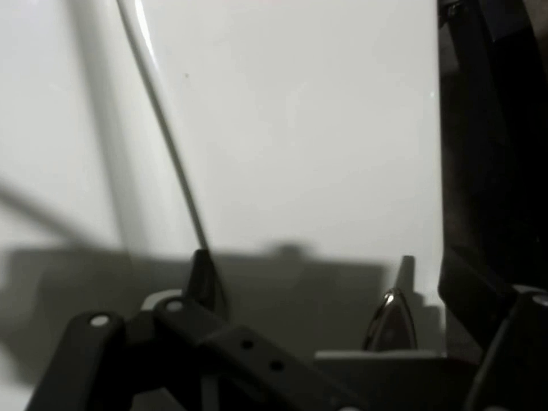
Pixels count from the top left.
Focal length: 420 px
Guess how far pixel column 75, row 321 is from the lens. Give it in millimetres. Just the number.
103
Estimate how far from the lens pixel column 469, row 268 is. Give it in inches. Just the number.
5.6
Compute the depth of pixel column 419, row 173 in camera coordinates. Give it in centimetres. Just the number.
17.2
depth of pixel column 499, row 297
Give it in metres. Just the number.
0.129
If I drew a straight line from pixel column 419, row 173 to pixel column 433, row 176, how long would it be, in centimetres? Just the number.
0.7
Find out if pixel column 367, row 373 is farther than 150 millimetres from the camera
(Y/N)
N.
